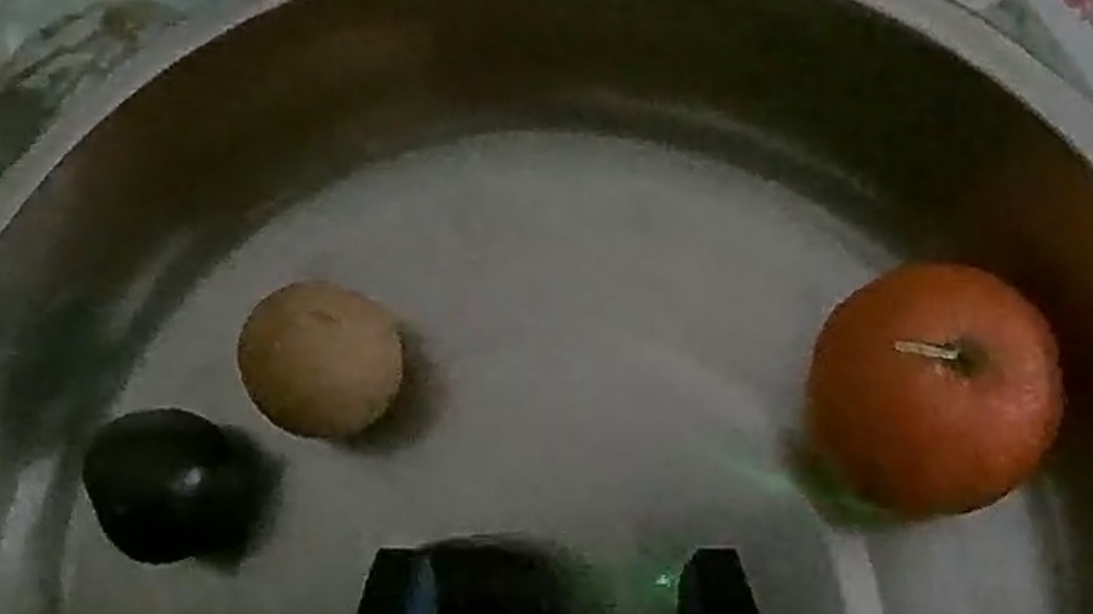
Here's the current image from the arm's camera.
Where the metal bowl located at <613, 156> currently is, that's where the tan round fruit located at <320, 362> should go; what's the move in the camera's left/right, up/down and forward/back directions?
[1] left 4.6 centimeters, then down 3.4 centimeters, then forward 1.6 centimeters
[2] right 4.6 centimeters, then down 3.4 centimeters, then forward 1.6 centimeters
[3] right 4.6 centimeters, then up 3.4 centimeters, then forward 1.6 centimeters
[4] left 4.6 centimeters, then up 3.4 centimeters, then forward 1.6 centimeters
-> 3
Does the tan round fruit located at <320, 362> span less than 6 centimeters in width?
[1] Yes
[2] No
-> 1
